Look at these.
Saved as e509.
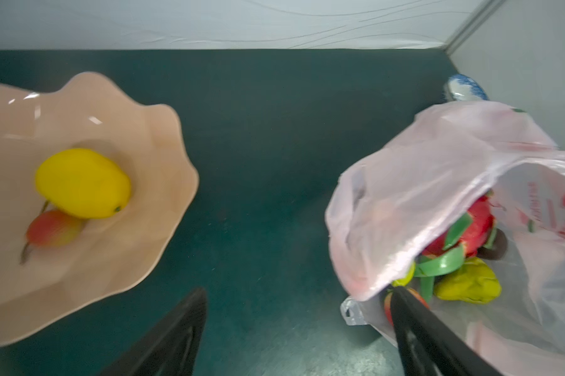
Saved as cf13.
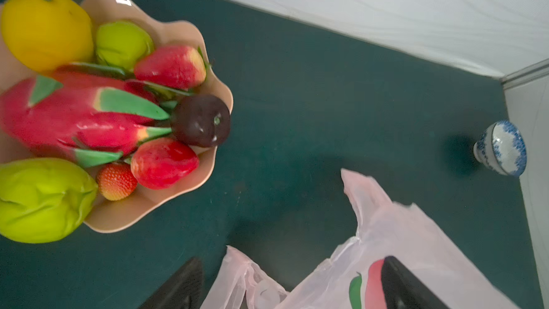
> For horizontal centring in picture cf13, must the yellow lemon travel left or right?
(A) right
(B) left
A
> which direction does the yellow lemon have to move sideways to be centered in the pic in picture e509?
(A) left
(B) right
B
